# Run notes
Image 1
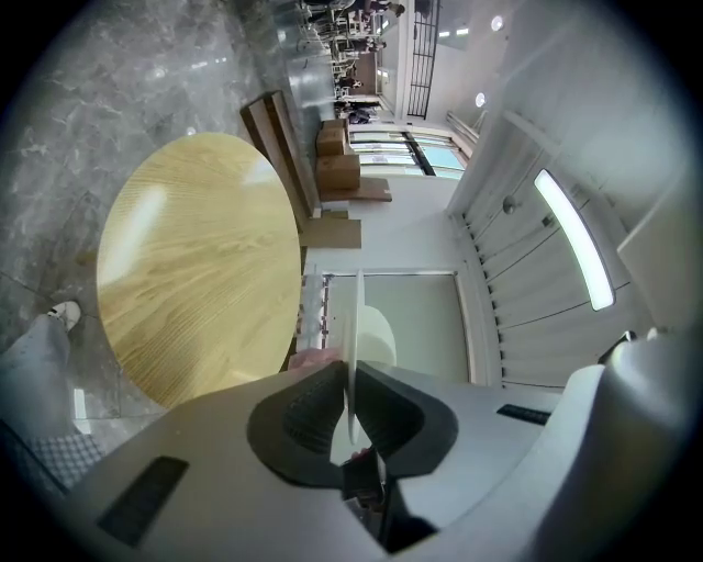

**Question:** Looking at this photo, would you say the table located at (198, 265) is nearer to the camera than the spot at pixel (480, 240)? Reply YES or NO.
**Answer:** YES

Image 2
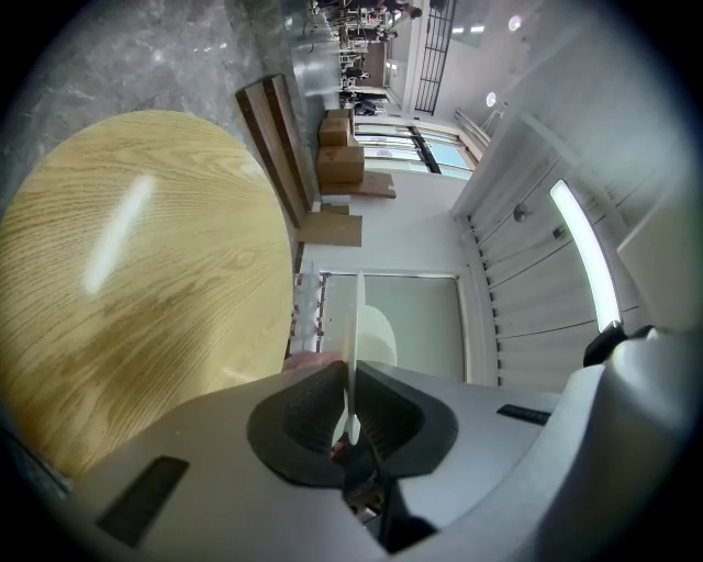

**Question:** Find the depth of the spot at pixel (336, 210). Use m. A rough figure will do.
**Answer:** 2.5

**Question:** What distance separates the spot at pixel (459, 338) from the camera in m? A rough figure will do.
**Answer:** 2.0

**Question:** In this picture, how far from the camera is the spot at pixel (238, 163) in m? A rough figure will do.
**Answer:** 0.2

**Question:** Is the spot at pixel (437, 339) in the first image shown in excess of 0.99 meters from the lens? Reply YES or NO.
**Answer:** YES

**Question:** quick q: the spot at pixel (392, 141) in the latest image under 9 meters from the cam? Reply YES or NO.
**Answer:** YES

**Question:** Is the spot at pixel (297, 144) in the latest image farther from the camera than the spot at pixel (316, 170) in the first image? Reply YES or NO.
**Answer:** NO

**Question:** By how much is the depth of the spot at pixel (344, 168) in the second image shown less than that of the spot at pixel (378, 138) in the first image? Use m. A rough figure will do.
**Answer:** 2.2

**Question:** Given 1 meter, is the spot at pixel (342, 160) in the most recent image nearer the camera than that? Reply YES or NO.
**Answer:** NO

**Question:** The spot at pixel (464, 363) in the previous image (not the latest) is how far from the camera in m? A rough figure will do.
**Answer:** 1.9

